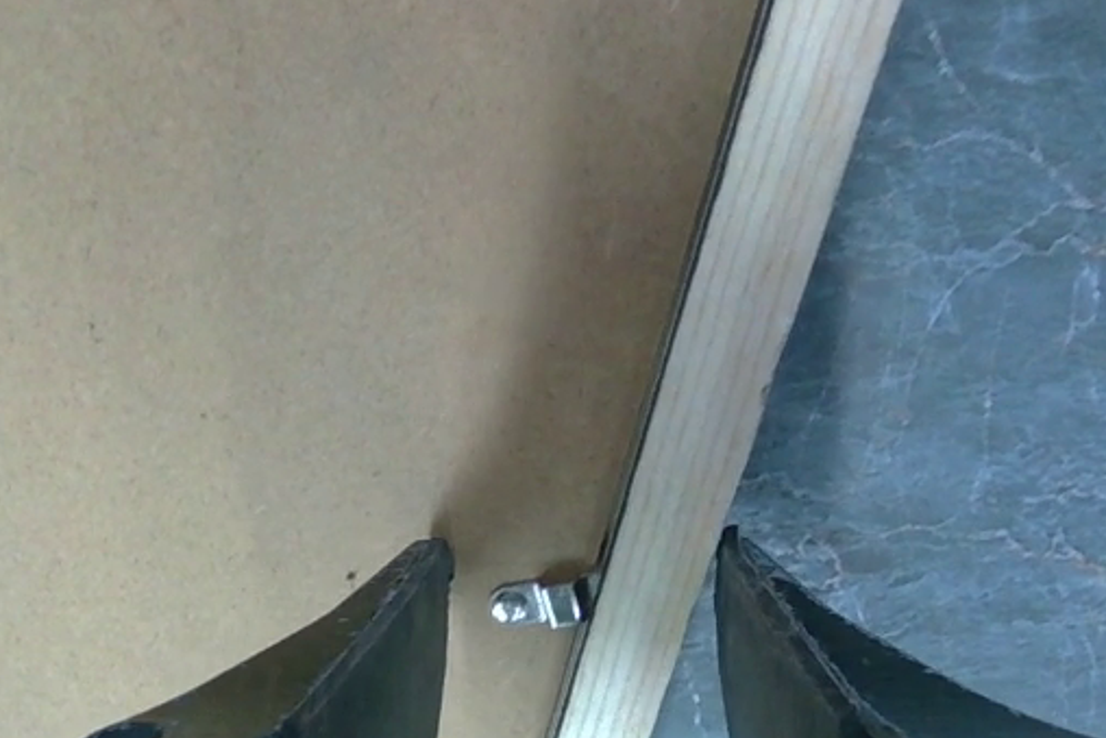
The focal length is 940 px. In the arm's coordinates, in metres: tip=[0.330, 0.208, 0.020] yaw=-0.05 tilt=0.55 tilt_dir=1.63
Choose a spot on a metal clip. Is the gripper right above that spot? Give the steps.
Metal clip: at (530, 601)
Where the gripper would land: (583, 545)
Error right in the image ~ -0.009 m
Error up in the image ~ -0.010 m
Image right, in the arm's axes = (cos(yaw), sin(yaw)) = (cos(-0.05), sin(-0.05)) = (0.999, -0.050)
Image up, in the arm's axes = (-sin(yaw), cos(yaw)) = (0.050, 0.999)
Move = error right * image right + error up * image up = -0.009 * (0.999, -0.050) + (-0.010) * (0.050, 0.999) = (-0.009, -0.010) m
New position = tip + move = (0.330, 0.208) + (-0.009, -0.010) = (0.321, 0.198) m
Length of the move = sqrt((-0.009)**2 + (-0.010)**2) = 0.013 m
Lined up (within 0.02 m)? 0.013 < 0.02, so yes
